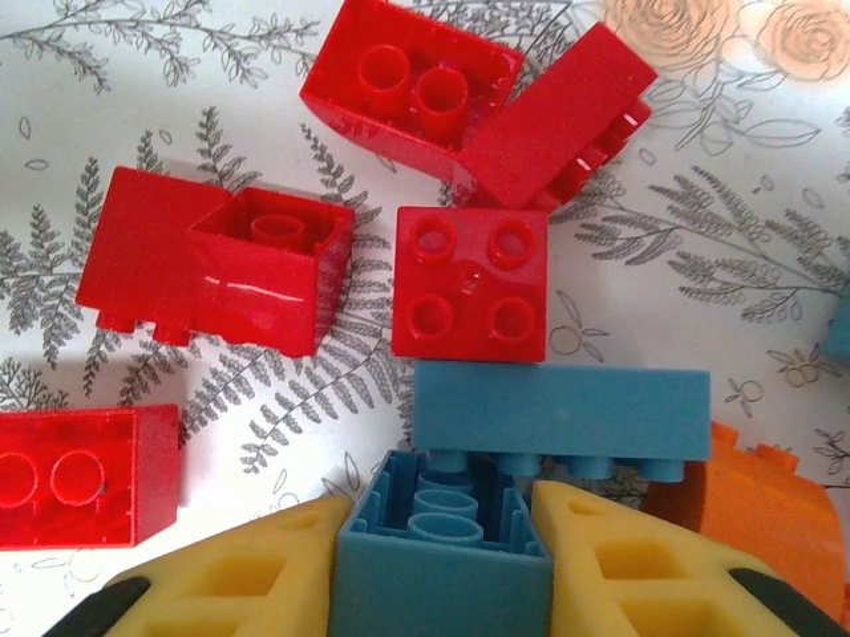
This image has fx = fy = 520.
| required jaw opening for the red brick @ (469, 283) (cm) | 3.1 |
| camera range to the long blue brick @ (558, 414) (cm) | 11.0 |
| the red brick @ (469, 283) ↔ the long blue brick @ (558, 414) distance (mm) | 34 |
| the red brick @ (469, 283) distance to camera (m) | 0.105 |
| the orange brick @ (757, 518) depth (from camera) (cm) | 10.9 |
